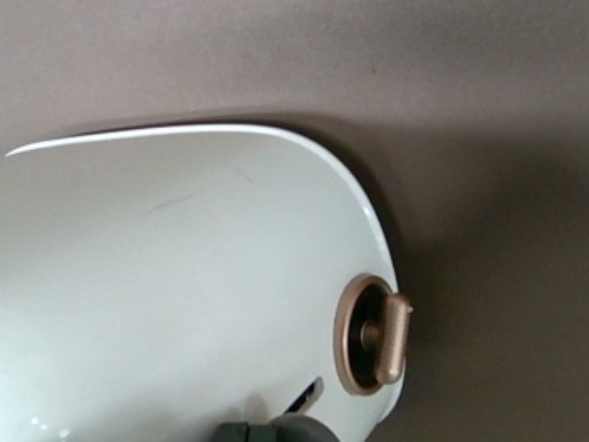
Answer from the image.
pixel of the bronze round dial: (373, 338)
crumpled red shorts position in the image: Not in frame
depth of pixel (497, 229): 8.6 inches
